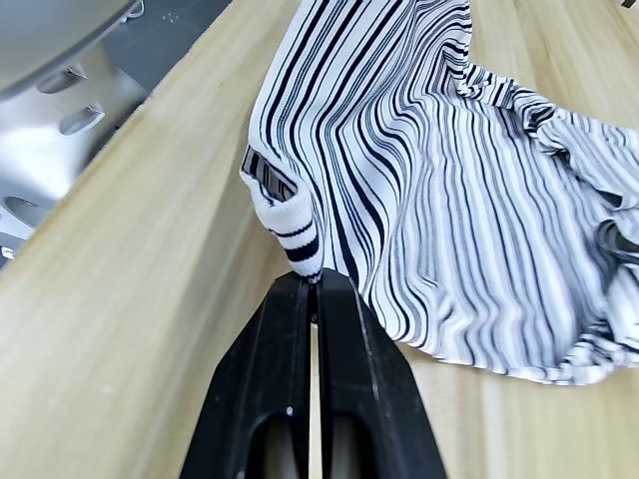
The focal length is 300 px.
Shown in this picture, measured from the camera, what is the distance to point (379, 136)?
20.1cm

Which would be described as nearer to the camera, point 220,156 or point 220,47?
point 220,156

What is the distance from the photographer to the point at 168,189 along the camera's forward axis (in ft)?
0.612

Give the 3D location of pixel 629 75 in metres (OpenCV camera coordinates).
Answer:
(0.433, -0.253, 0.406)

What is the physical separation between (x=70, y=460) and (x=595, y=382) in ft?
0.835

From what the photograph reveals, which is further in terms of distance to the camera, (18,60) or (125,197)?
(125,197)

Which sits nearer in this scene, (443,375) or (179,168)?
(443,375)

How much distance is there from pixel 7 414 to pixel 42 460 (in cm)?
2.5

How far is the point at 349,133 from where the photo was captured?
0.640 ft

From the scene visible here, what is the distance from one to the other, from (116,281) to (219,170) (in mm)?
90

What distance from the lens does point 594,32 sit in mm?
461

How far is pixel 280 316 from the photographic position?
0.070 meters

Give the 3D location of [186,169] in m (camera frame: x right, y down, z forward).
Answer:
(-0.085, -0.057, 0.195)

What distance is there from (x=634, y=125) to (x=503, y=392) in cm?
38.9

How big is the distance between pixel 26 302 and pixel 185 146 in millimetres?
124

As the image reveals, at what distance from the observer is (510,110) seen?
0.894 feet

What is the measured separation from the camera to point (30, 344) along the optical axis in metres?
0.134

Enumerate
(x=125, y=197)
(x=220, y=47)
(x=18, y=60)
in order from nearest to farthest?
(x=18, y=60) < (x=125, y=197) < (x=220, y=47)

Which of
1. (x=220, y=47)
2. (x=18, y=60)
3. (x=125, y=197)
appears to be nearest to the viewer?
(x=18, y=60)

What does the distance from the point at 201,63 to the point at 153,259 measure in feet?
0.581

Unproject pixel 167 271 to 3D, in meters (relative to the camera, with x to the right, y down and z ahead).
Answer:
(-0.081, 0.008, 0.163)

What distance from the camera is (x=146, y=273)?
0.524ft

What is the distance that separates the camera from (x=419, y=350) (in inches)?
5.94
